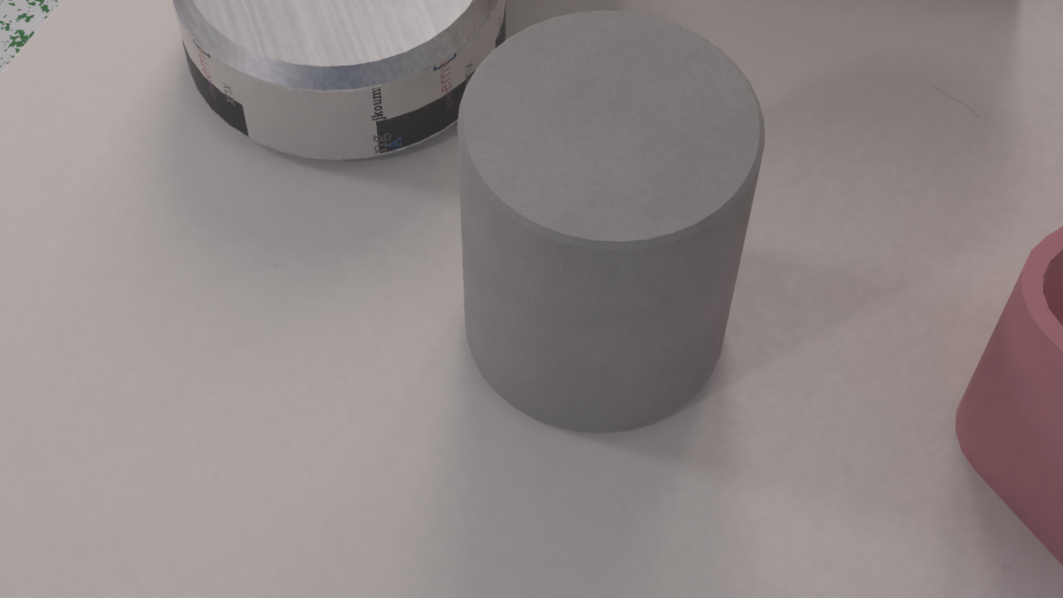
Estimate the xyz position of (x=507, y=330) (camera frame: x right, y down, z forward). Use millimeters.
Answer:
(-5, 7, 355)

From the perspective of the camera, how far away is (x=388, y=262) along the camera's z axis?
1.324 feet

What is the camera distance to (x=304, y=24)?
399 millimetres

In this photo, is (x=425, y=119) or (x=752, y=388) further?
(x=425, y=119)

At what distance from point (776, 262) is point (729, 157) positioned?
0.08 metres

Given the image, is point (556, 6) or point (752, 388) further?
point (556, 6)

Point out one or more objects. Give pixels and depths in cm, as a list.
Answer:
- cylinder [604,215]: 31.8 cm

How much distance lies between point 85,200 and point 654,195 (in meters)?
0.16

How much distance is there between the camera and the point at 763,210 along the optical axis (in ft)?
1.36

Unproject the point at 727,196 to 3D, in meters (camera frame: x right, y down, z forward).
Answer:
(0.038, -0.020, 0.321)

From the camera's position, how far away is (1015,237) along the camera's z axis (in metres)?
0.41

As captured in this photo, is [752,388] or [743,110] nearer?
[743,110]

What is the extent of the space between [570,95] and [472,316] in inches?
2.45

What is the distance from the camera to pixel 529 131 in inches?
12.97

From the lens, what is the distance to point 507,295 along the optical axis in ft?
1.13

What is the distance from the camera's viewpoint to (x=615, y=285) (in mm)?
325

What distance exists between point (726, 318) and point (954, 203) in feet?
0.27

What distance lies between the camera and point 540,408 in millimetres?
373
